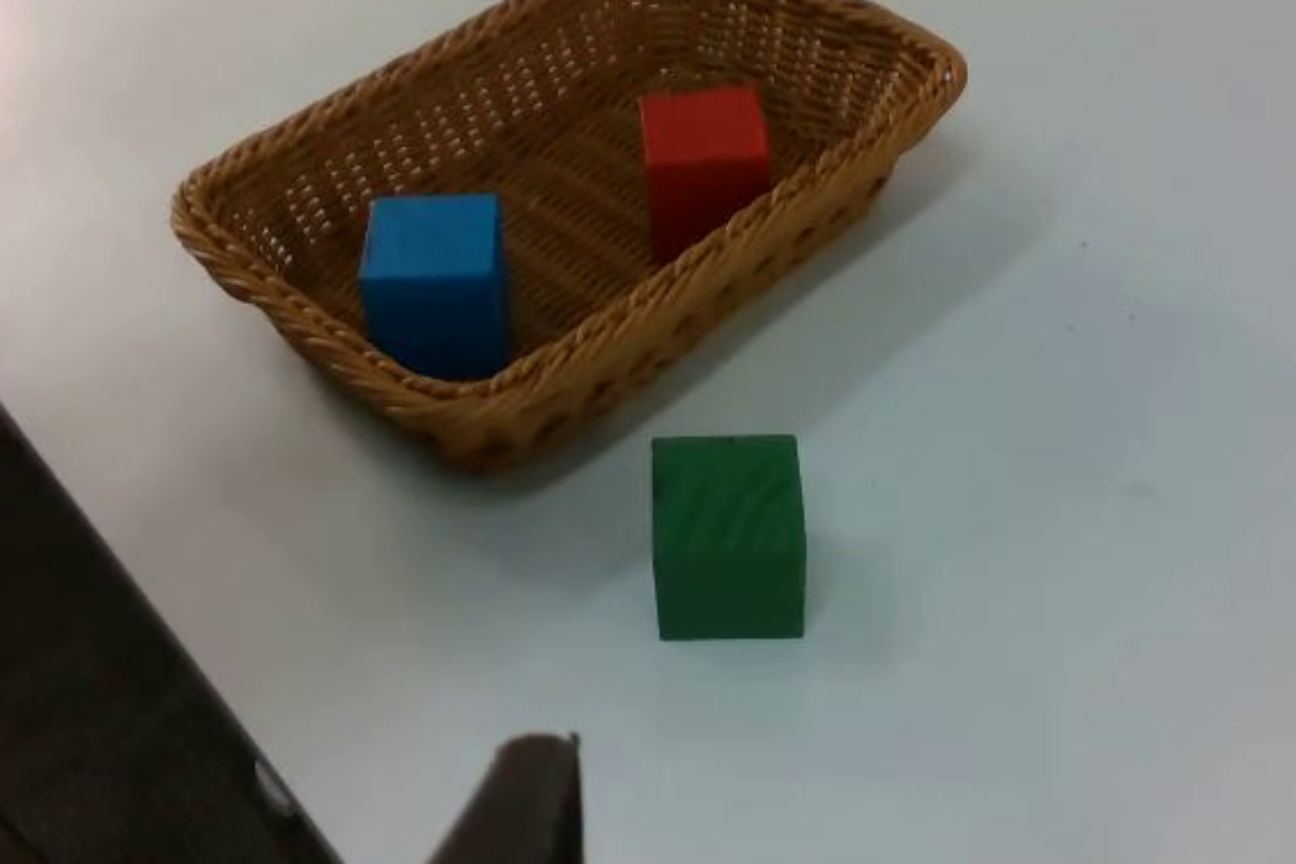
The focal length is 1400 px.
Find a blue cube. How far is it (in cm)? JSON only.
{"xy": [435, 274], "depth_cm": 50.9}
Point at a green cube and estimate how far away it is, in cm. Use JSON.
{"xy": [724, 492], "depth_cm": 45.0}
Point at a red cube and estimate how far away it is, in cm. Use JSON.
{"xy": [704, 136], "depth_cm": 56.1}
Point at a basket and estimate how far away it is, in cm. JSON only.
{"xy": [515, 104], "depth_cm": 64.2}
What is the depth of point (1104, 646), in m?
0.461
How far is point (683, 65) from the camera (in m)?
0.680
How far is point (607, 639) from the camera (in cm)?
47.2
